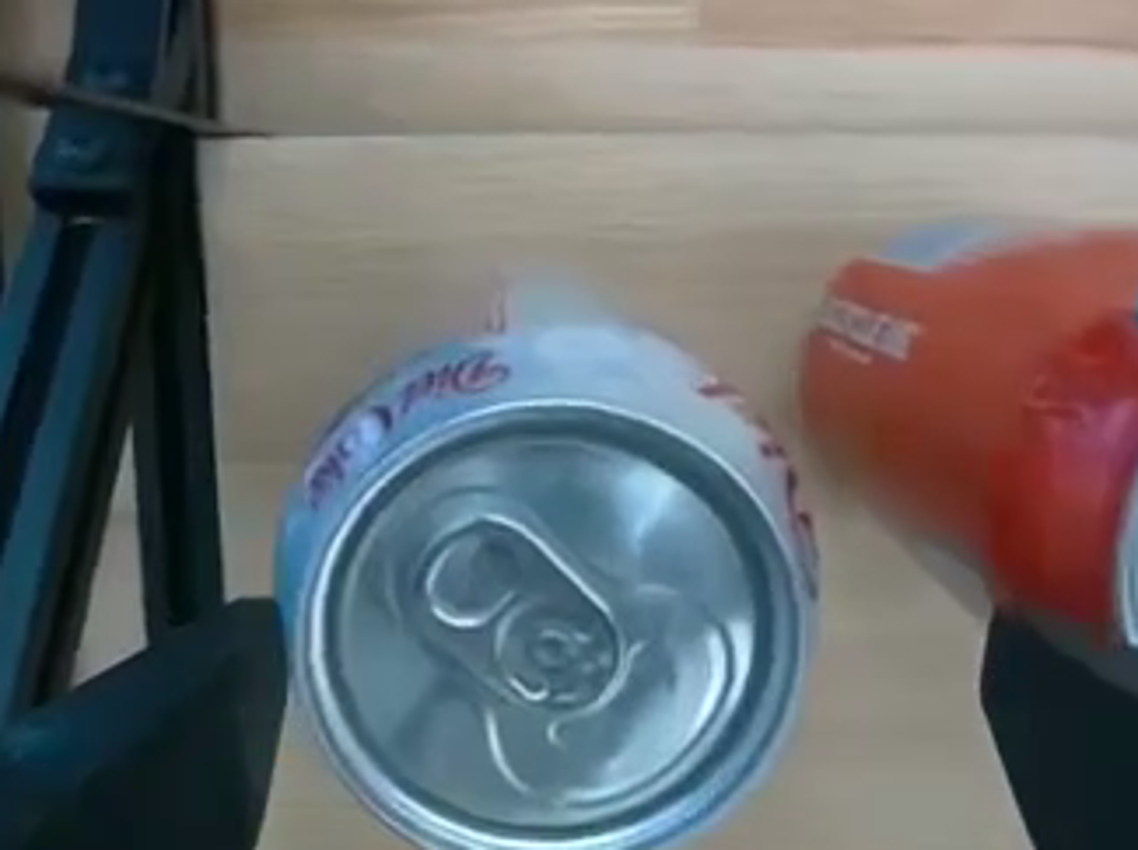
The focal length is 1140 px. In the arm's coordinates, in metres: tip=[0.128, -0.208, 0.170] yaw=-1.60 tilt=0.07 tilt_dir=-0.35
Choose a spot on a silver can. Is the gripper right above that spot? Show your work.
Silver can: pixel (551, 575)
Where the gripper would land: (629, 604)
Gap right in the image: about -0.008 m
Gap up in the image: about 0.004 m
Image right, in the arm's axes = (cos(yaw), sin(yaw)) = (cos(-1.60), sin(-1.60)) = (-0.029, -1.000)
Image up, in the arm's axes = (-sin(yaw), cos(yaw)) = (1.000, -0.029)
Move = gap right * image right + gap up * image up = -0.008 * (-0.029, -1.000) + 0.004 * (1.000, -0.029) = (0.004, 0.008) m
Target = tip + move = (0.128, -0.208) + (0.004, 0.008) = (0.132, -0.200) m
Distance to move = sqrt(0.004^2 + 0.008^2) = 0.009 m
Lined up (within 0.02 m)? 0.009 < 0.02, so yes
